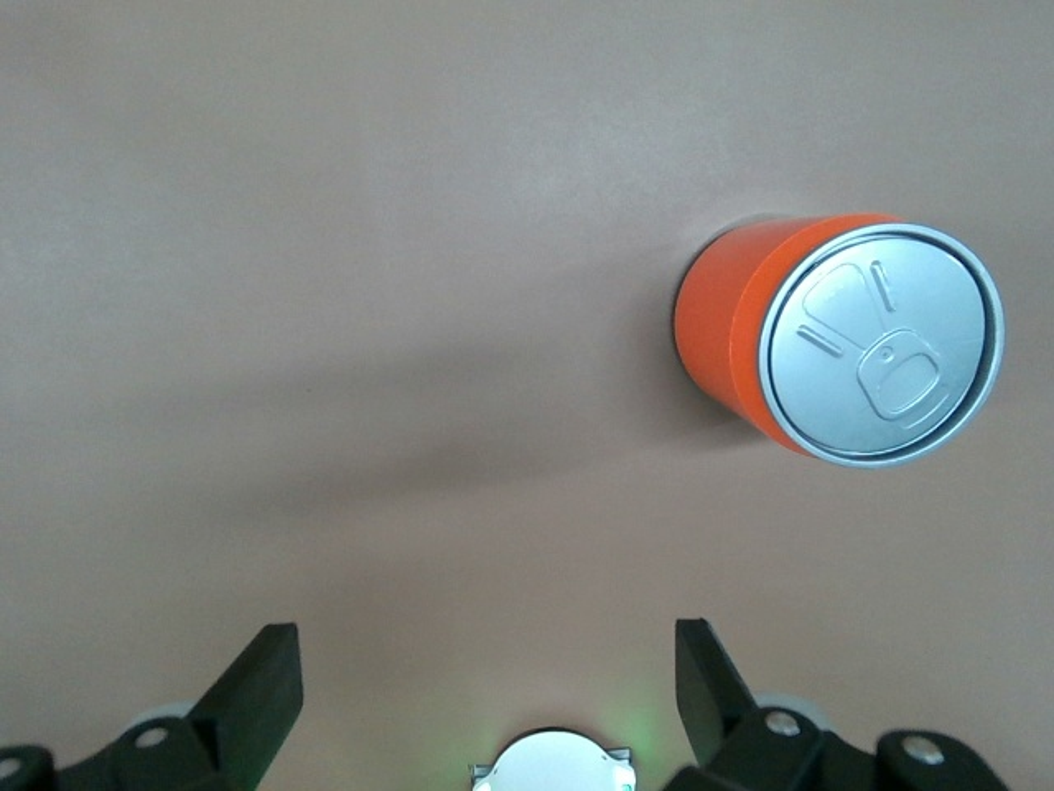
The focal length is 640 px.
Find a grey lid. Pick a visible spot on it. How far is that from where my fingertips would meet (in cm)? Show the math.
Where the fingertips would meet: at (489, 630), depth ≈ 16.4 cm
Grey lid: at (880, 353), depth ≈ 42.5 cm
Ahead = object depth - fingertip depth = 42.5 - 16.4 = 26.1 cm
Right of the fingertips ≈ 24.5 cm
Down from the fingertips ≈ -9.0 cm
Distance = √(ahead² + right² + down²) = √(26.1² + 24.5² + (-9.0)²) = 36.9 cm
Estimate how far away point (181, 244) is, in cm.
58.8
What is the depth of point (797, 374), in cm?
42.7
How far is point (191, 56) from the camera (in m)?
0.549
